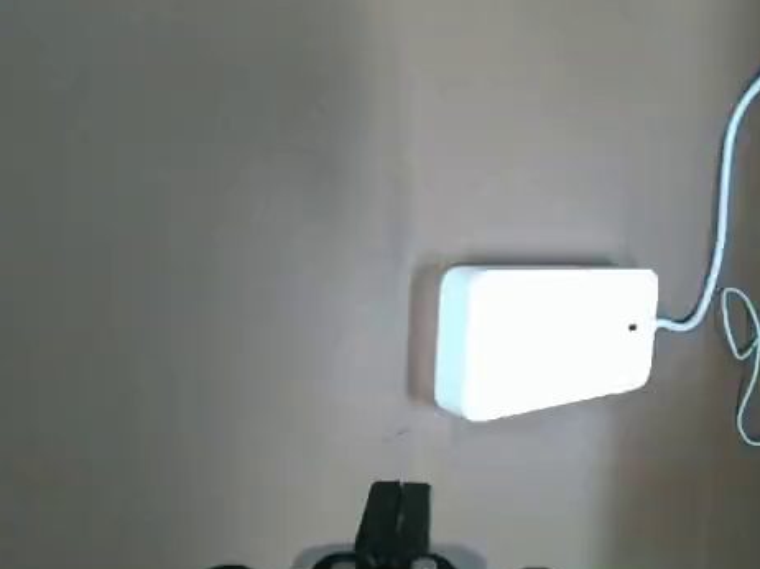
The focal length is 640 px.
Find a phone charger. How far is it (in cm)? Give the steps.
Pixel: (535, 337)
Opposite edges: (546, 267), (546, 407)
Size in pixels = 407 - 267 = 140 px
True size ≈ 8.7 cm
Depth = focal length · true size / size in pixels = 640 · 8.7 / 140 = 39.8 cm
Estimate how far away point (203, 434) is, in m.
0.286
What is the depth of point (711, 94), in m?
0.528
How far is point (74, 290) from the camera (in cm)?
24.6
